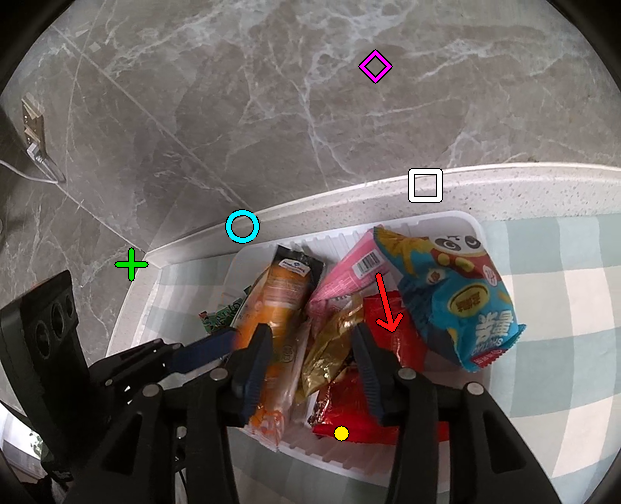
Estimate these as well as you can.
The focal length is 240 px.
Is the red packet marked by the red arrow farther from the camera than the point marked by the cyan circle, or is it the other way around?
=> point marked by the cyan circle
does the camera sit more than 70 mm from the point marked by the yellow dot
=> yes
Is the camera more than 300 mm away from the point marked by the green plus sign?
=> yes
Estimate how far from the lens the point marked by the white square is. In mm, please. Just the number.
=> 159
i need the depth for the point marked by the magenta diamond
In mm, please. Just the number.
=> 99
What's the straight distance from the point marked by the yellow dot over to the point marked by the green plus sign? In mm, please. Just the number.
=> 637
